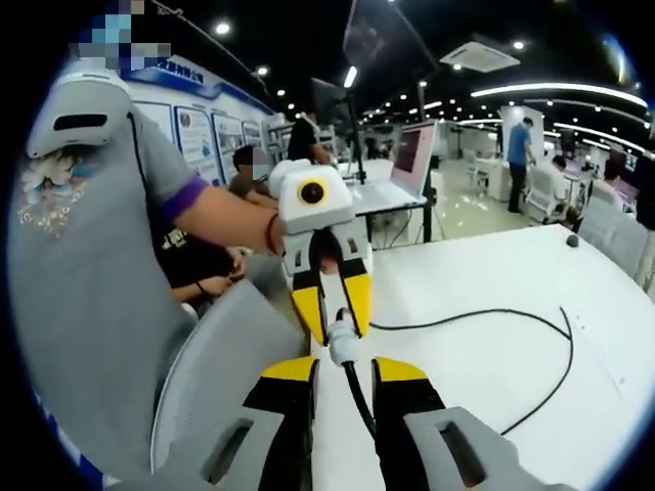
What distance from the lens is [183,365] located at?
0.624 feet

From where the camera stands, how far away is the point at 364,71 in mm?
3112

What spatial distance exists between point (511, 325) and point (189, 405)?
0.55 metres

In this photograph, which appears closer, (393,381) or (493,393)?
(393,381)

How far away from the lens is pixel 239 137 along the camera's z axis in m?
2.51

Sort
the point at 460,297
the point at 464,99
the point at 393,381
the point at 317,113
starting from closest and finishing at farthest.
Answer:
the point at 393,381 < the point at 460,297 < the point at 317,113 < the point at 464,99

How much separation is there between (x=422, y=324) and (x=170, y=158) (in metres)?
0.56

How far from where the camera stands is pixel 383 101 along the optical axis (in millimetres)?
4554

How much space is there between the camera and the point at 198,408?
0.17 m

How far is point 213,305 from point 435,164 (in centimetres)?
594.2

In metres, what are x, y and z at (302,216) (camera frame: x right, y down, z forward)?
(-0.037, -0.041, 0.222)

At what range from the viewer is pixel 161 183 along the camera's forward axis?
0.25 meters

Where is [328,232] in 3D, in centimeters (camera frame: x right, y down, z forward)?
(-1.1, -2.5, 23.7)

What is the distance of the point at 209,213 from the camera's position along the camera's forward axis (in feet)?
1.01

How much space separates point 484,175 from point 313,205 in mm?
4622

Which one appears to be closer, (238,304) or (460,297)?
(238,304)

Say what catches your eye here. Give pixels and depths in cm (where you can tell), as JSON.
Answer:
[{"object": "gland", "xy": [341, 343], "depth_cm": 13.1}, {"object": "black cable", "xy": [355, 394]}]

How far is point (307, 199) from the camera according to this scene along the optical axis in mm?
214
